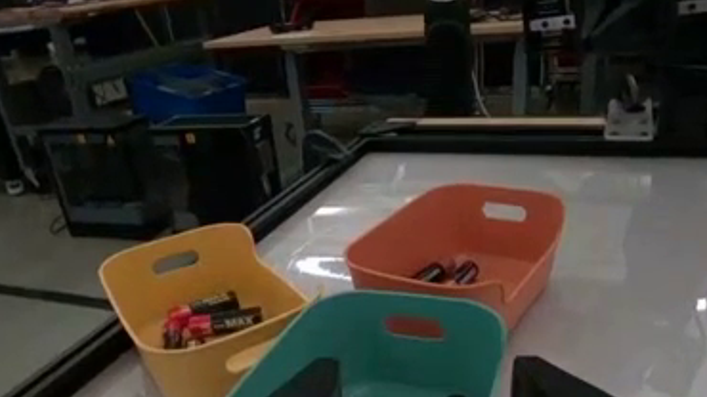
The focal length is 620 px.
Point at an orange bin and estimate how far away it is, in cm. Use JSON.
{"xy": [463, 201], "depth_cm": 49.2}
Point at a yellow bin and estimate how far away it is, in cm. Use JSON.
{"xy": [195, 384], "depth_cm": 34.0}
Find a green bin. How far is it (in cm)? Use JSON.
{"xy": [411, 315], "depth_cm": 32.6}
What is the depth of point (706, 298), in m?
0.413
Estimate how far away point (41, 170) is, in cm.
360.5
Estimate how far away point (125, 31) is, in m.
4.020
